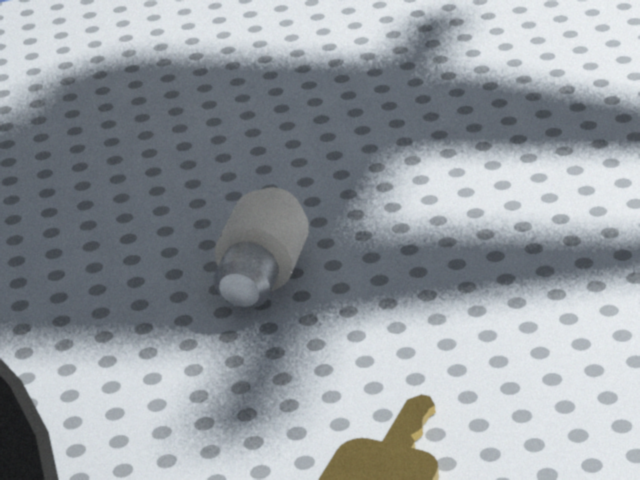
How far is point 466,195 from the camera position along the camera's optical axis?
543mm

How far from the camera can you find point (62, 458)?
0.468 m

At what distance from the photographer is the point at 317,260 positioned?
52.5 centimetres

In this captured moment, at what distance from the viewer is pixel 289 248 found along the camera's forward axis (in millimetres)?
506

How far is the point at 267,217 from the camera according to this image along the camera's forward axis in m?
0.507

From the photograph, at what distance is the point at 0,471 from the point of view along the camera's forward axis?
42.1cm

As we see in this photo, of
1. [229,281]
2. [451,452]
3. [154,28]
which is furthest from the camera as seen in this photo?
[154,28]

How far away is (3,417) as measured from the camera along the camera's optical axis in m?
0.424

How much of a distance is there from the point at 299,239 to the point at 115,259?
2.38 inches

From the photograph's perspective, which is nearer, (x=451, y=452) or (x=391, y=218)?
(x=451, y=452)

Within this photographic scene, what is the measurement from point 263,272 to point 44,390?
6.8 cm

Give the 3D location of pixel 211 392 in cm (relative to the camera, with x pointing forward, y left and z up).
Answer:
(48.3, 2.9, -4.1)

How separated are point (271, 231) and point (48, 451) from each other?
122 millimetres

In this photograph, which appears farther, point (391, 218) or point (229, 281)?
point (391, 218)

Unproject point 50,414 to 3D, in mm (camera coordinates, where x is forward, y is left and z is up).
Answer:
(483, 72, -47)

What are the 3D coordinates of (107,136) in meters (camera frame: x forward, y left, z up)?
(0.594, 0.070, 0.034)

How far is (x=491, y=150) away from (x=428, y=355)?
0.100 metres

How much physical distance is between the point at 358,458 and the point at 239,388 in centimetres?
4.7

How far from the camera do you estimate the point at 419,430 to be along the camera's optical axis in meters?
0.457

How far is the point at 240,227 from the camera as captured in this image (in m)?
0.504

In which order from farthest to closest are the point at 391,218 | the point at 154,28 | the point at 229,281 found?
the point at 154,28 → the point at 391,218 → the point at 229,281

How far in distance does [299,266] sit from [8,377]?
0.122 metres
